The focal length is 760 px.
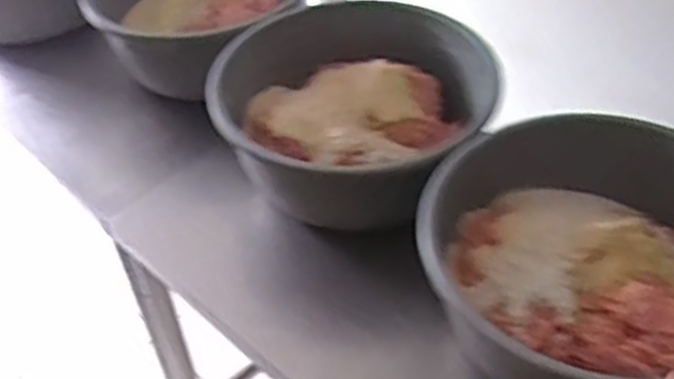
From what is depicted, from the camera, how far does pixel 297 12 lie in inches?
46.51

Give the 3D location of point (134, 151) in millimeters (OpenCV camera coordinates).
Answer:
(-305, -57, 1146)

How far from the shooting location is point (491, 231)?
0.880 m

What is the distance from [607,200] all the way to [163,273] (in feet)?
1.890

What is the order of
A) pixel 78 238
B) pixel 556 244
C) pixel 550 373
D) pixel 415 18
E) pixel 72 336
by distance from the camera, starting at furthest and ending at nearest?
pixel 78 238 > pixel 72 336 > pixel 415 18 > pixel 556 244 > pixel 550 373

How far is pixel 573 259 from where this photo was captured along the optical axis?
82.3cm

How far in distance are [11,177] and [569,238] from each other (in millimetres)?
1857

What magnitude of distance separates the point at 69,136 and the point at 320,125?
43.8cm

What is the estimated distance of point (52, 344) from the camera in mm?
1900

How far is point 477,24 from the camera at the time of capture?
207.9 centimetres

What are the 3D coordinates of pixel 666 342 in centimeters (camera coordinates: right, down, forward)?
(33.3, 15.4, 77.7)

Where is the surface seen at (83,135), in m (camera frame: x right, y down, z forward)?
(-0.401, -0.086, 1.205)

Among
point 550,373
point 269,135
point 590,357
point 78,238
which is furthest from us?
point 78,238

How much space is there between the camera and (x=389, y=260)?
92.4 centimetres

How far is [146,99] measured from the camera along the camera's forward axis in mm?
1241

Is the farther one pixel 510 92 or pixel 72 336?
pixel 510 92

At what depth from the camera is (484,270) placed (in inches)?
33.94

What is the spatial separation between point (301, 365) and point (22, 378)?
123.6cm

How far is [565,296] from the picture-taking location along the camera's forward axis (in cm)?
79.8

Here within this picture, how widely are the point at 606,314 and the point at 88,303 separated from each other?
151.0 centimetres

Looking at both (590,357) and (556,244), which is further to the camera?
(556,244)

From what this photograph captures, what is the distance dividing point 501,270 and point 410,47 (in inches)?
16.30

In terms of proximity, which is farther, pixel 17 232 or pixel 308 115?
pixel 17 232
